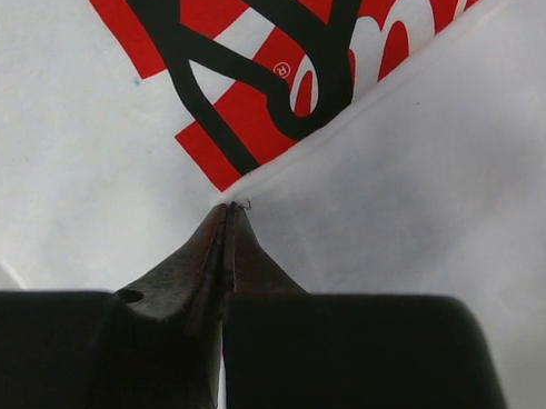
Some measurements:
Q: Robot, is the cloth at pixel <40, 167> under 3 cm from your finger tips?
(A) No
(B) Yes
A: (A) No
